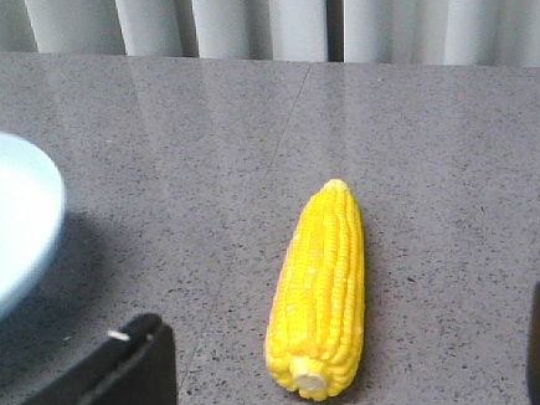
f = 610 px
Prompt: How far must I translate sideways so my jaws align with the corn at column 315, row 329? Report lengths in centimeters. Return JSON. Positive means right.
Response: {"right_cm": -1.8}

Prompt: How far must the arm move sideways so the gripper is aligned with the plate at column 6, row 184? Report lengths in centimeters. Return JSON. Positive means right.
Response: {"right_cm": -24.3}

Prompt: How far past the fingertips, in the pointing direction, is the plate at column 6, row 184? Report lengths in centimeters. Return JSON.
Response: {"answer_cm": 30.9}

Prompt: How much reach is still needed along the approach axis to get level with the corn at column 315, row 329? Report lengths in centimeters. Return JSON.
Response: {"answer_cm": 16.3}

